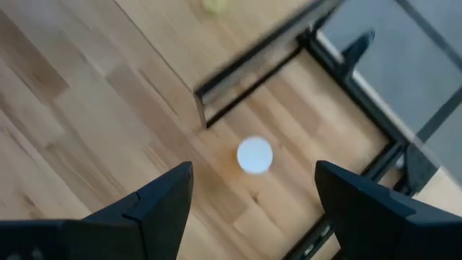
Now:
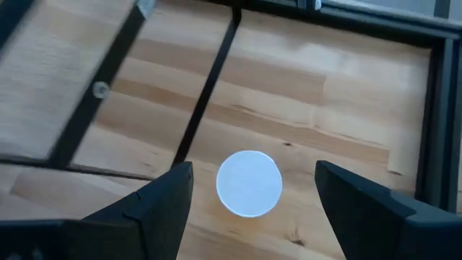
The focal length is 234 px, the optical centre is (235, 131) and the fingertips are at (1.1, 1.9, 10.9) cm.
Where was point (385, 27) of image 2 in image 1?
[374, 115]
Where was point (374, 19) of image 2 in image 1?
[371, 106]
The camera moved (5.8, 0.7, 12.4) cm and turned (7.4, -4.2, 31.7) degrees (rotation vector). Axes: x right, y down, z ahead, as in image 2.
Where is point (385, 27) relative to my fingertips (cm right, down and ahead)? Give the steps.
Same point in image 1: (374, 115)
Lens distortion: small
Without the rotation = (374, 115) rotated by (-7.4, 4.2, -31.7) degrees = (372, 67)
Disparity in y = 67 - 27 = 40 px
Pixels from centre = 67 - 131 = -64 px
Depth = (focal length * move down - pixels from centre * move ahead) / disparity = (234 * 0.7 - (-64) * 12.4) / 40 = (163.8 - (-793.6)) / 40 = 957.4 / 40 = 23.9 cm
Right of the camera ~ 15.6 cm
Down from the camera ~ -10.7 cm
From the fingertips = (right, down, depth) - fingertips = (15.6, -10.7, 23.9) - (1.1, 1.9, 10.9) = (14.5, -12.6, 13.0) cm
Between the fingers? no
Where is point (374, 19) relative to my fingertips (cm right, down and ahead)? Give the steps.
Same point in image 1: (371, 106)
Lens distortion: small
Without the rotation = (371, 106) rotated by (-7.4, 4.2, -31.7) degrees = (364, 61)
Disparity in y = 61 - 19 = 42 px
Pixels from centre = 61 - 131 = -70 px
Depth = (focal length * move down - pixels from centre * move ahead) / disparity = (234 * 0.7 - (-70) * 12.4) / 42 = (163.8 - (-868)) / 42 = 1031.8 / 42 = 24.6 cm
Right of the camera ~ 14.8 cm
Down from the camera ~ -11.8 cm
From the fingertips = (right, down, depth) - fingertips = (14.8, -11.8, 24.6) - (1.1, 1.9, 10.9) = (13.7, -13.7, 13.7) cm
Between the fingers? no
